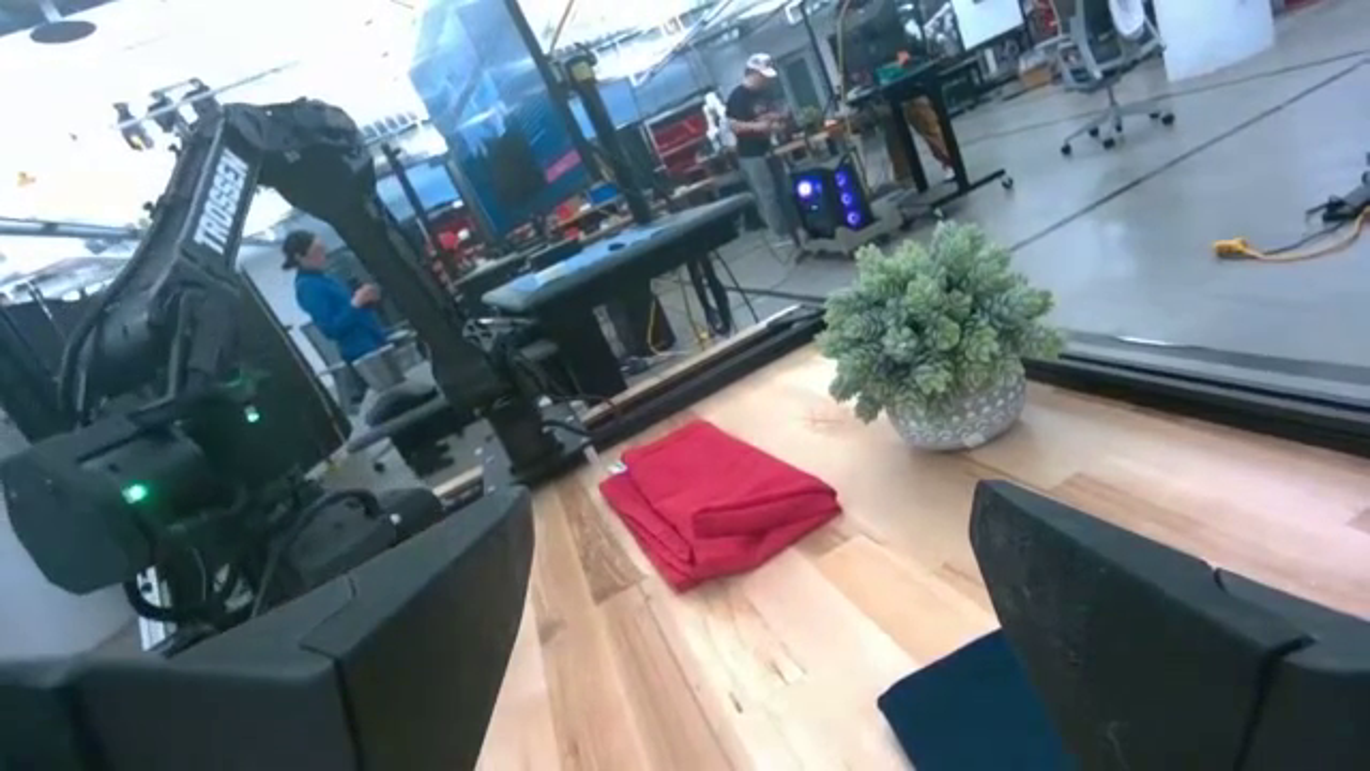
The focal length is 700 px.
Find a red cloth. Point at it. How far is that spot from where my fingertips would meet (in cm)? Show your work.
Where the fingertips would meet: pixel (754, 507), depth ≈ 10.9 cm
Red cloth: pixel (696, 515), depth ≈ 46.7 cm
Ahead = object depth - fingertip depth = 46.7 - 10.9 = 35.8 cm
Right of the fingertips ≈ -0.4 cm
Down from the fingertips ≈ 6.6 cm
Straight-line distance = √(ahead² + right² + down²) = √(35.8² + (-0.4)² + 6.6²) = 36.4 cm
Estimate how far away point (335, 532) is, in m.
0.419
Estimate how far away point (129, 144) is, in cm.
396.5
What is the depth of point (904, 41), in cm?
420.3
